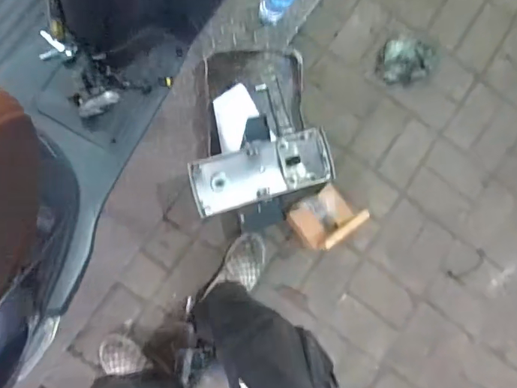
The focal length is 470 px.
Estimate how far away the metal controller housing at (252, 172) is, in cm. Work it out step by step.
Endpoints: (191, 191), (329, 151)
Physical size ≈ 36.4 cm
Size in the image = √((329 − 191)² + (191 − 151)²) = 144 px
Distance from the camera = focal length × physical size / size in the image = 470 × 36.4 / 144 = 118.8 cm
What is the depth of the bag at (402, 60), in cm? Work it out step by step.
Endpoints: (376, 60), (437, 60)
Physical size ≈ 17.6 cm
Size in the image = 437 − 376 = 61 px
Distance from the camera = focal length × physical size / size in the image = 470 × 17.6 / 61 = 135.6 cm
